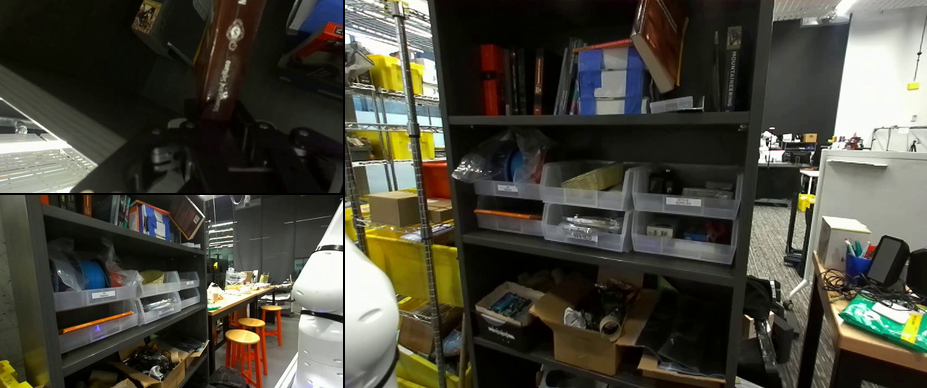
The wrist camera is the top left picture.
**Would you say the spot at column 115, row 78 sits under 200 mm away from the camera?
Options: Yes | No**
No

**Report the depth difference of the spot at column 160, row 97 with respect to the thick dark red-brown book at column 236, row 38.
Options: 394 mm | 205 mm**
394 mm

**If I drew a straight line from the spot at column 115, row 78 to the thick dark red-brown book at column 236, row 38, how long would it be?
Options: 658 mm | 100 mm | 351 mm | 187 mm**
351 mm

